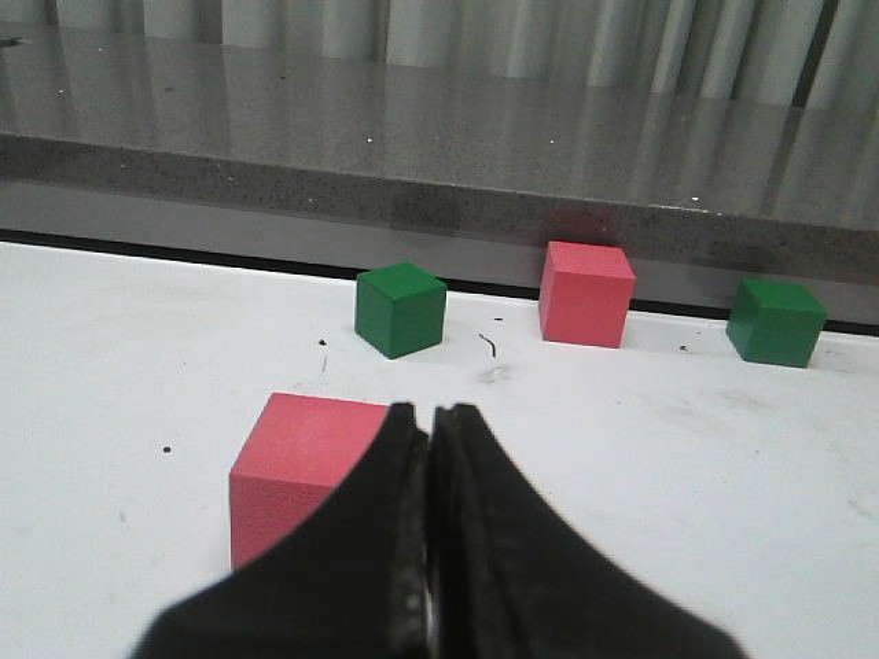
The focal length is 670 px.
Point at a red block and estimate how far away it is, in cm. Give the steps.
Pixel: (587, 287)
Edges: (581, 344), (592, 246)
Span in the image = √((592 - 581)² + (344 - 246)²) = 99 px
Physical span ≈ 8.0 cm
Depth = focal length × physical span / span in the image = 670 × 8.0 / 99 = 54.1 cm
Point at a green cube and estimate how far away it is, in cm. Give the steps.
Pixel: (401, 301)
Edges: (398, 356), (402, 264)
Span in the image = √((402 - 398)² + (356 - 264)²) = 92 px
Physical span ≈ 6.9 cm
Depth = focal length × physical span / span in the image = 670 × 6.9 / 92 = 50.2 cm
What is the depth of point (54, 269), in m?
0.558
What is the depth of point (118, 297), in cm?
52.7
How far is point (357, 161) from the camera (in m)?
0.585
